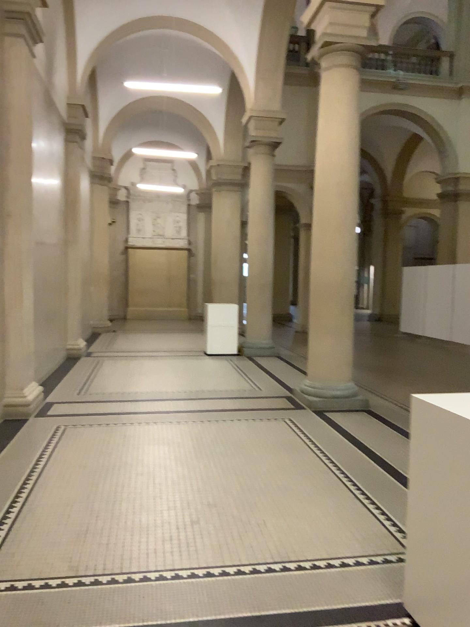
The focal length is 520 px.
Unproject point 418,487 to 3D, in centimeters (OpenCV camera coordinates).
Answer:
(78, 75, 223)

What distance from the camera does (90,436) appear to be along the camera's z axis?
479 cm

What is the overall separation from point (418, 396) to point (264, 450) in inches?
96.1

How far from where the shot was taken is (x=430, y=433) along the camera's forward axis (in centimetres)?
212

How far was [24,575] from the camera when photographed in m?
2.60

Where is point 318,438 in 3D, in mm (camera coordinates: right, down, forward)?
(762, 1173, 4852)

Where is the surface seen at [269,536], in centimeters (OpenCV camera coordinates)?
(19, 130, 302)

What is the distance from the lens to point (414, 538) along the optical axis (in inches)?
88.7

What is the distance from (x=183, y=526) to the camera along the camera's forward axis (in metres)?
3.12

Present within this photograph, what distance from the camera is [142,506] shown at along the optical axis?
338 cm

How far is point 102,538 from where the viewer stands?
2963 mm

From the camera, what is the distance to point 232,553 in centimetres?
283

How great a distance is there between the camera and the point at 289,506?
342 centimetres

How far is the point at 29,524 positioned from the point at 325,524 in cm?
178
